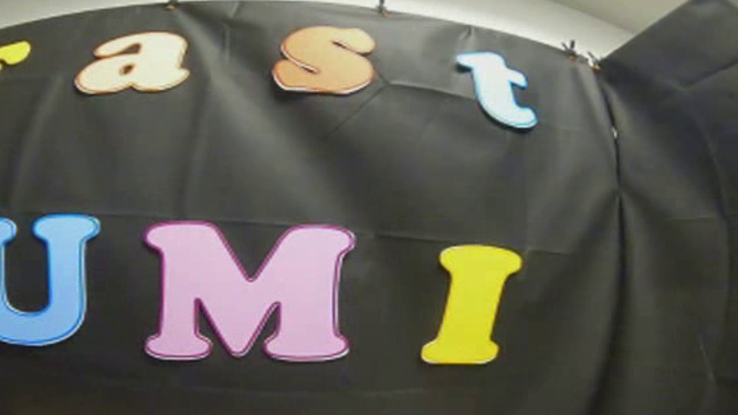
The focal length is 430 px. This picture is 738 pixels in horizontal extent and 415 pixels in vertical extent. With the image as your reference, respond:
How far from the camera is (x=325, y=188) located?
720 millimetres

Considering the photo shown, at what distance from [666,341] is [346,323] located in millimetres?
685

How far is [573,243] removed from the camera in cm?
83.3

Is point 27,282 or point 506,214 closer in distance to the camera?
point 27,282

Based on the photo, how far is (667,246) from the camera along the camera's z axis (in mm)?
745

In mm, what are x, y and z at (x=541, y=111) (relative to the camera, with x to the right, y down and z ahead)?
(390, -257, 877)

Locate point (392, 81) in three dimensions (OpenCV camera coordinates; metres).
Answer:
(0.050, -0.278, 0.783)

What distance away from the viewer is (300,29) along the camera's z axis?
2.508ft

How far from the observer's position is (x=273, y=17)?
756 millimetres

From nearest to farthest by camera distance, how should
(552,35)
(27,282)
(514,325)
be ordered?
(27,282) < (514,325) < (552,35)

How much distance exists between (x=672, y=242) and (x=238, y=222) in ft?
2.871

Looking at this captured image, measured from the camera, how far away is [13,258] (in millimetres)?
510

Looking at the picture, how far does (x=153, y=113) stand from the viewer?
667 millimetres

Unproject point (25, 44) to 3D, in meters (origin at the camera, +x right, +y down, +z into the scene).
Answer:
(-0.637, -0.414, 0.560)

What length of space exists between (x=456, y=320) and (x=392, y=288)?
146mm

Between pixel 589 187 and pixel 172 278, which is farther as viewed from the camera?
pixel 589 187

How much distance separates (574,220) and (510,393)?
44.0 centimetres

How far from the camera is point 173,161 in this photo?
667 mm

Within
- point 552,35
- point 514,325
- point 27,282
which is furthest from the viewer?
point 552,35

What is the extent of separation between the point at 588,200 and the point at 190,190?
0.813 meters

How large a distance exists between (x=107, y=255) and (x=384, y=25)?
0.731 metres

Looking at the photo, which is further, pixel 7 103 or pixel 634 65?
pixel 634 65

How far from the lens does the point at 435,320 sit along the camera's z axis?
2.427 ft
